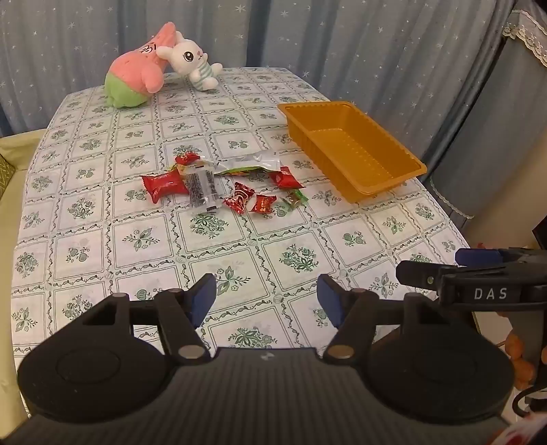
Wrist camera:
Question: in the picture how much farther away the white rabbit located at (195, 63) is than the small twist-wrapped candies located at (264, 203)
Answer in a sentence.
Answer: My estimate is 17.5 centimetres.

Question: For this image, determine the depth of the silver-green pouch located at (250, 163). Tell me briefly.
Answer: Roughly 42.2 centimetres.

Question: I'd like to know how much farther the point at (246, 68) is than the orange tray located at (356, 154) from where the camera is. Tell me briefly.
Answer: Estimated 25.6 centimetres.

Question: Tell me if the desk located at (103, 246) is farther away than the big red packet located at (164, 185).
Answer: no

